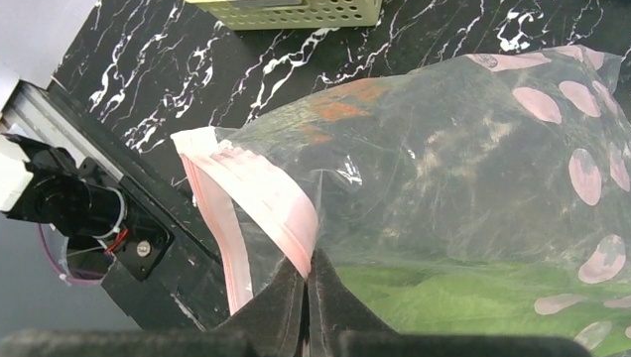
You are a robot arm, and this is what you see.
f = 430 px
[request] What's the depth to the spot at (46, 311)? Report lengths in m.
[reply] 0.556
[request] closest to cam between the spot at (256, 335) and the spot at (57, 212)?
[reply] spot at (256, 335)
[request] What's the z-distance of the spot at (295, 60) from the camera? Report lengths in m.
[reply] 0.496
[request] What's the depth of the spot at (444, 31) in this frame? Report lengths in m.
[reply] 0.434
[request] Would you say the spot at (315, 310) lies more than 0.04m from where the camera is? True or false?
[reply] True.
